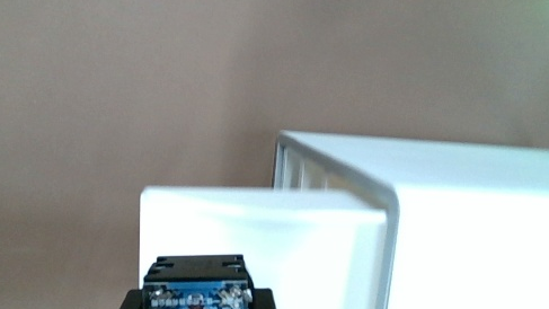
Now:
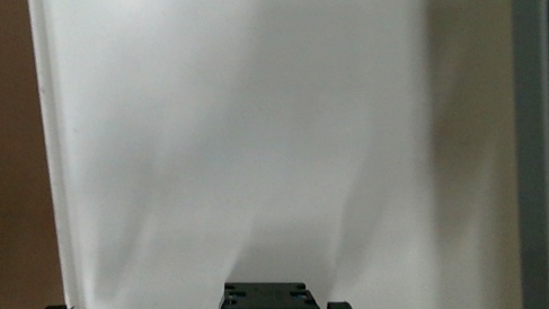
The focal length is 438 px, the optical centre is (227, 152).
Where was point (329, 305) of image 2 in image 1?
on the gripper
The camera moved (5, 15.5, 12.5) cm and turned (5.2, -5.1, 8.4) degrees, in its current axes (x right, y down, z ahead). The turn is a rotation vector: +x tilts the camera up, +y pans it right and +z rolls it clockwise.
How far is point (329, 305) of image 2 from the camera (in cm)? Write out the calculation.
In image 1: it moves with the camera, so can't triangulate
Estimated depth ≈ 14.5 cm
